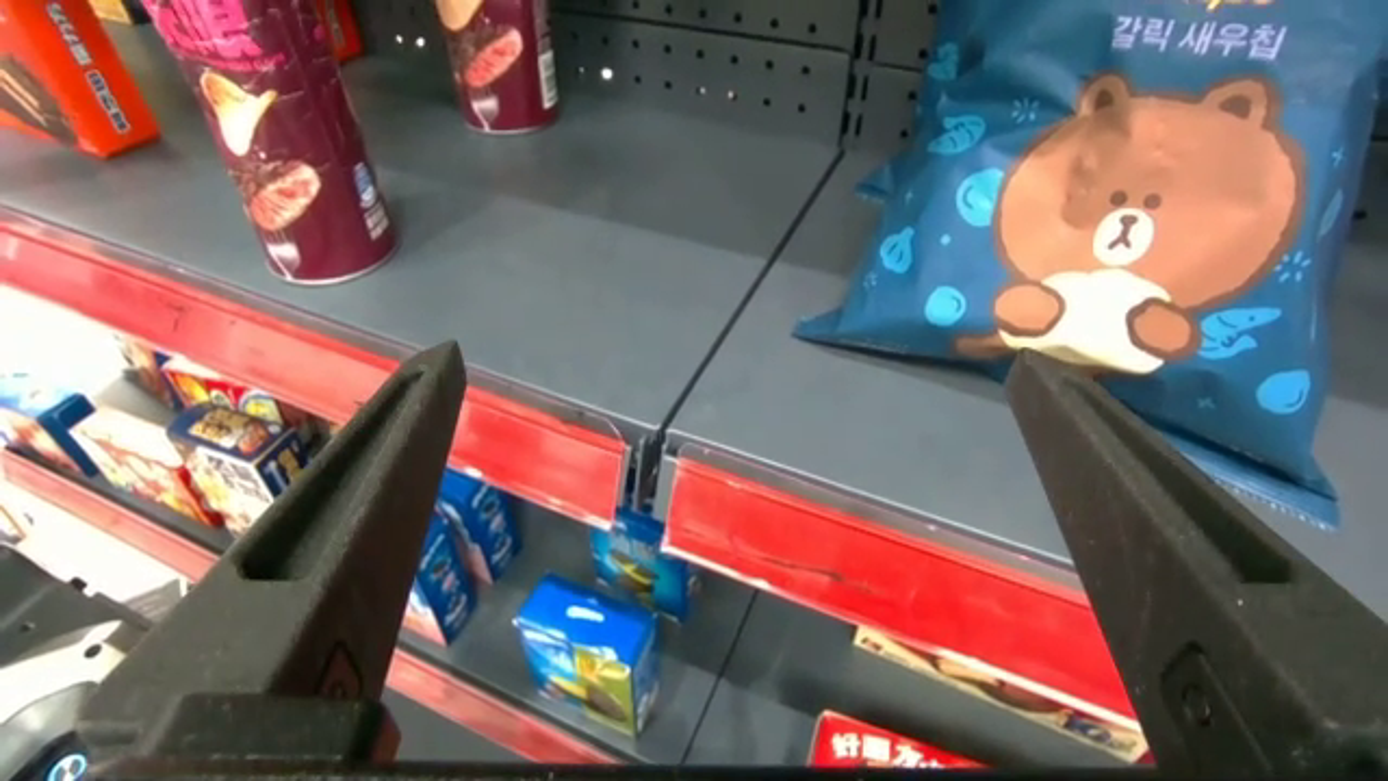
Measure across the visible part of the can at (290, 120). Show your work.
Actual span ≈ 6.0 cm
Endpoints: (222, 153), (346, 94)
Apparent span = sqrt((346 - 222)^2 + (153 - 94)^2) = 137 px
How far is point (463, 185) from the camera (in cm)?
42.9
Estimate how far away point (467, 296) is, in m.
0.352
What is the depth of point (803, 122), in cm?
47.3
